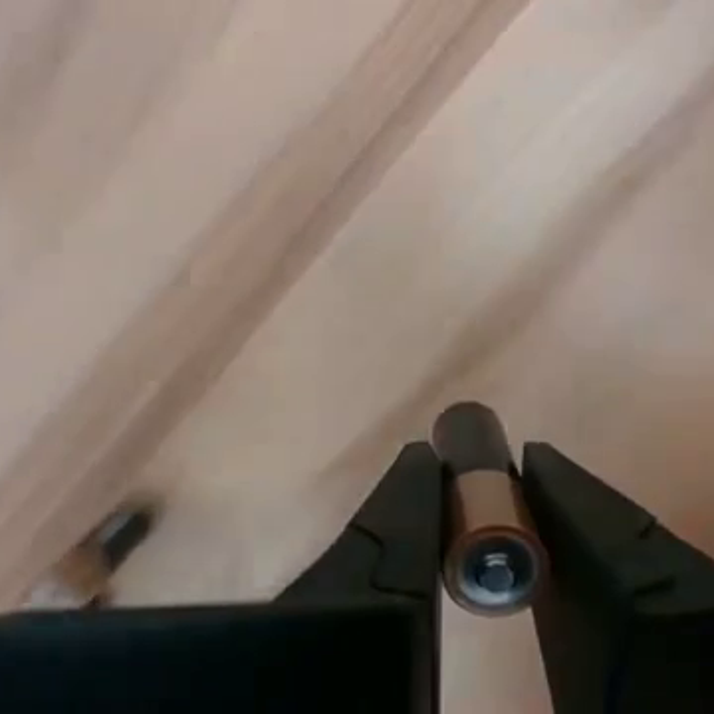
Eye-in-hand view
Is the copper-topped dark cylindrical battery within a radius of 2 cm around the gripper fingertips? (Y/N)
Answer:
N
